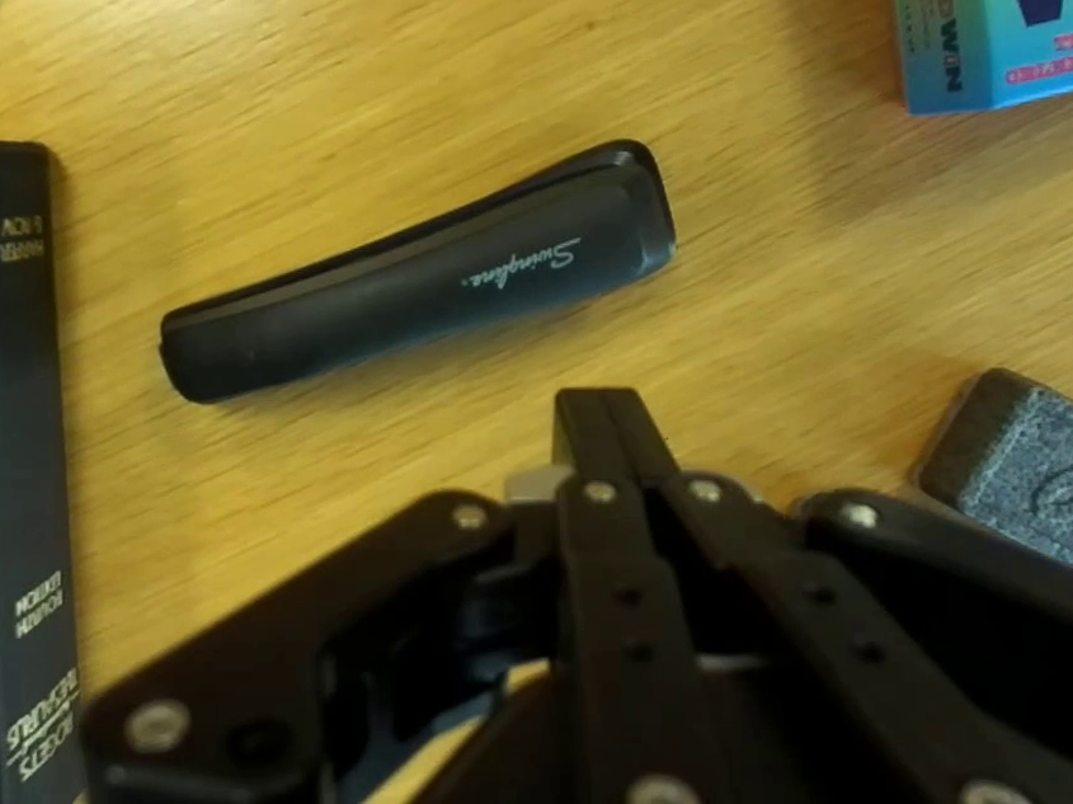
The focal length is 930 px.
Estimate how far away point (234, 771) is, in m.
0.086
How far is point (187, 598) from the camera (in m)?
0.338
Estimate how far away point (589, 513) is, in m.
0.122
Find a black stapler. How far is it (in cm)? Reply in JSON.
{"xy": [419, 278], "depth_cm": 27.0}
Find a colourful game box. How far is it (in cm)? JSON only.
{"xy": [1054, 5], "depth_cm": 25.6}
